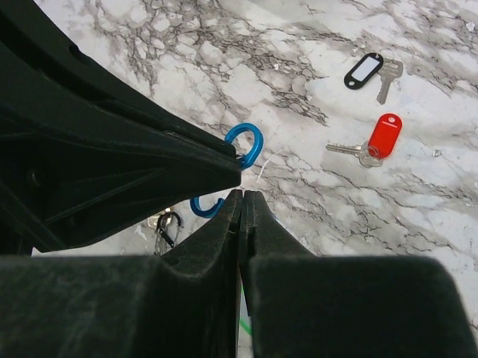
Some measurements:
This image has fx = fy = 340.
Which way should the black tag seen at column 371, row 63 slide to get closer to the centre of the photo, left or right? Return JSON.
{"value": "left"}

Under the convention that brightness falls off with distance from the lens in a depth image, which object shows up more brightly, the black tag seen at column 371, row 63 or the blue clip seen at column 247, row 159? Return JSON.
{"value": "the blue clip"}

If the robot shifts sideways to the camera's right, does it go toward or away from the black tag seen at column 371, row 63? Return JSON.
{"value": "toward"}

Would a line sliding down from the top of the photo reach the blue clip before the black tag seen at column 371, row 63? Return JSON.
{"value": "no"}

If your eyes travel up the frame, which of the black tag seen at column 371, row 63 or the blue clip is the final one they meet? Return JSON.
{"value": "the black tag"}

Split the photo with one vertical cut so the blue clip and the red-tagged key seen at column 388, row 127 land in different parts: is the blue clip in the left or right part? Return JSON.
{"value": "left"}

